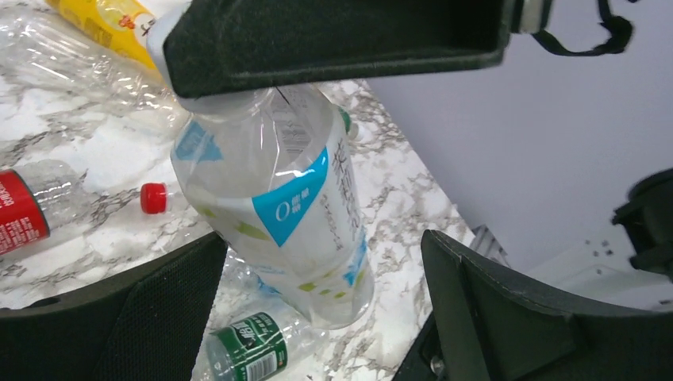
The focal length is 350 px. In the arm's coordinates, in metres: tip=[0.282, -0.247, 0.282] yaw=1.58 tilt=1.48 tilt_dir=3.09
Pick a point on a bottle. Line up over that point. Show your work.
Bottle: pixel (43, 194)
Going straight down, the gripper lands at: (168, 340)
Gap right in the image ≈ -0.132 m
Gap up in the image ≈ 0.085 m
Image right, in the arm's axes = (cos(yaw), sin(yaw)) = (cos(1.58), sin(1.58)) = (-0.009, 1.000)
Image up, in the arm's axes = (-sin(yaw), cos(yaw)) = (-1.000, -0.009)
Move = gap right × image right + gap up × image up = -0.132 × (-0.009, 1.000) + 0.085 × (-1.000, -0.009) = (-0.084, -0.133) m
Goal = tip + move = (0.282, -0.247) + (-0.084, -0.133) = (0.198, -0.380) m
Length of the move = √((-0.084)² + (-0.133)²) = 0.157 m
Lined up to begin with (within 0.02 m)? 0.157 ≥ 0.02, so no
